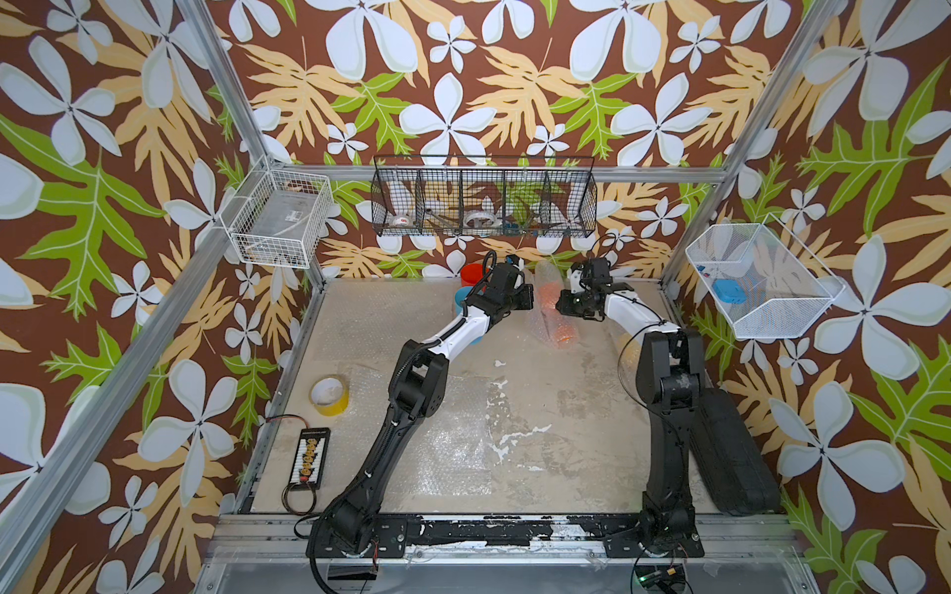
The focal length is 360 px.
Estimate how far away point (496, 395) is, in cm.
96.6
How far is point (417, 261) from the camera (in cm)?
122.0
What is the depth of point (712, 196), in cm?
100.3
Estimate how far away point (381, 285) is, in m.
1.22
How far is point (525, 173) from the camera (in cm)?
93.4
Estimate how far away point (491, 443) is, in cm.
88.3
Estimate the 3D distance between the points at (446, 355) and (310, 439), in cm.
45.0
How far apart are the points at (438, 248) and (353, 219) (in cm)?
27.0
